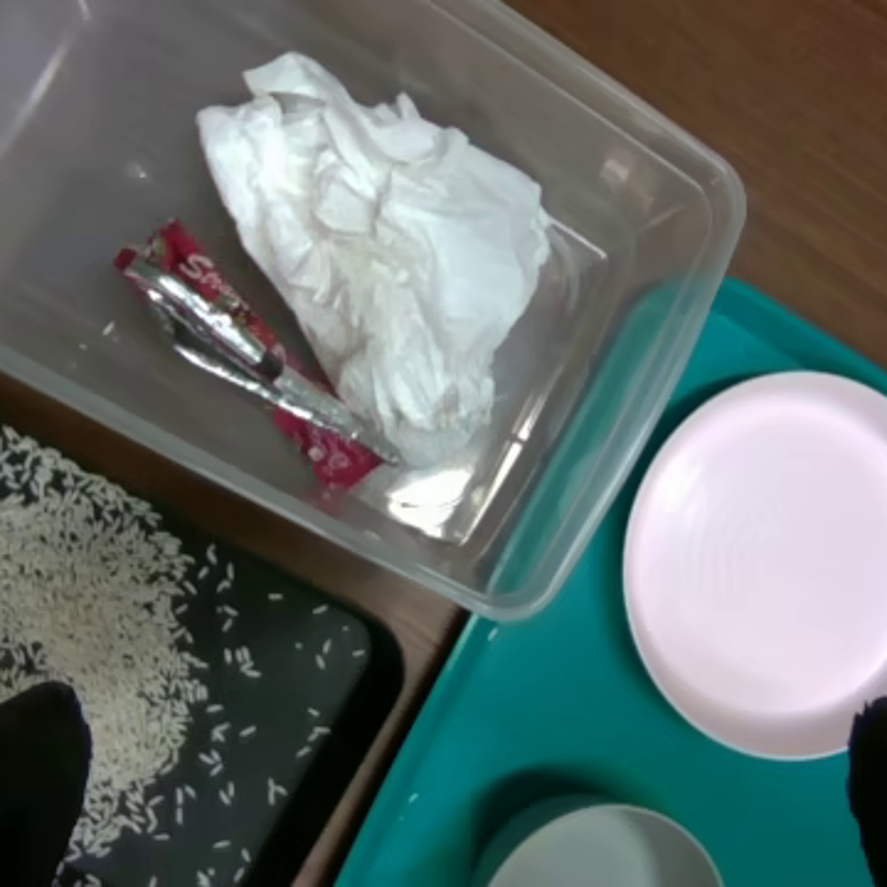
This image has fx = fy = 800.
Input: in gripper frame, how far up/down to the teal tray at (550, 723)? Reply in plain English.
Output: Move 8.3 inches down.
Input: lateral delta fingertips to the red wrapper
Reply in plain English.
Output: That's 2.2 inches to the left.
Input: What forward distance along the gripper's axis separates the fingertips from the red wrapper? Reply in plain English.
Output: I'd say 9.2 inches.
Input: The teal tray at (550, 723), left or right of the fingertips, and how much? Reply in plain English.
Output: 1.4 inches to the right, more or less.
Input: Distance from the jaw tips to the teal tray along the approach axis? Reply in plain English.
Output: Still 8.3 inches.
